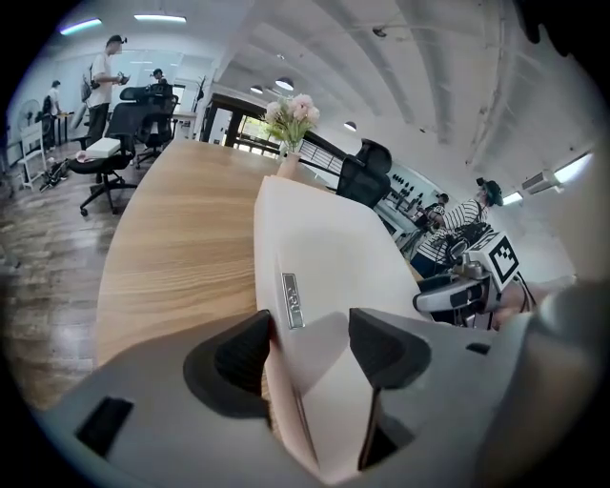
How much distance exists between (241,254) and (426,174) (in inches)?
247.01

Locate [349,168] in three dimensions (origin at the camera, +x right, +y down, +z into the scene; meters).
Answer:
(0.336, -0.584, 1.047)

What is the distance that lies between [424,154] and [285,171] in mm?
6181

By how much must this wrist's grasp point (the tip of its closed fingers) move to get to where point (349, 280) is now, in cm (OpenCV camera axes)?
(2.9, -1.9, 1.1)

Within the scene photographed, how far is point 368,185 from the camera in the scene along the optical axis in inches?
36.39

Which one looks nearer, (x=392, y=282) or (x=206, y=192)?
(x=392, y=282)

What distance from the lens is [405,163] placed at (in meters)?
4.336

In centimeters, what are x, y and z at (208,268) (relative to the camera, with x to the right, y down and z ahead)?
(-13.1, 3.6, 16.6)

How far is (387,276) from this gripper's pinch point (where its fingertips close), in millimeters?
90

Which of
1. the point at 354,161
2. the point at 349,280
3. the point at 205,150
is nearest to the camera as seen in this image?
the point at 349,280

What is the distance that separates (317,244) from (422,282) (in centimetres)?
24.0

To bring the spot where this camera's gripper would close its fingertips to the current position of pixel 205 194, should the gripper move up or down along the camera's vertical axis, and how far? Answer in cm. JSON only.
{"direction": "up", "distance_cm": 15.7}

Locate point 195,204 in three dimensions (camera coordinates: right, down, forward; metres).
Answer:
(-0.219, -0.073, 0.237)

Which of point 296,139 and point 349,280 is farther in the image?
point 296,139

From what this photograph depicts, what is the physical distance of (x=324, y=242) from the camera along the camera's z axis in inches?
5.11

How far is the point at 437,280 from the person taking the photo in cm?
19.6

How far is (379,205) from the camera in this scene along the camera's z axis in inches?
53.40

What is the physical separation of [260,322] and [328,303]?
0.051 m

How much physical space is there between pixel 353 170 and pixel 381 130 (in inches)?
221.94

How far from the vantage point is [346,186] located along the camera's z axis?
43.94 inches

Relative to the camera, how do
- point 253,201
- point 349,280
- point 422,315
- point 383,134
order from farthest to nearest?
1. point 383,134
2. point 253,201
3. point 422,315
4. point 349,280

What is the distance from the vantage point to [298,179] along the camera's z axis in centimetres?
67.8

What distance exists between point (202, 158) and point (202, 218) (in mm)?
367

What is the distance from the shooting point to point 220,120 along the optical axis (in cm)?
492.0

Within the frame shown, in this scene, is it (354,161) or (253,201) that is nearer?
(253,201)

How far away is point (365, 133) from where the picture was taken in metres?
4.761

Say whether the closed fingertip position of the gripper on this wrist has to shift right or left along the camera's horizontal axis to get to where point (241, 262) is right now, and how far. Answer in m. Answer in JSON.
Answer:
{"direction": "left", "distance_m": 0.105}
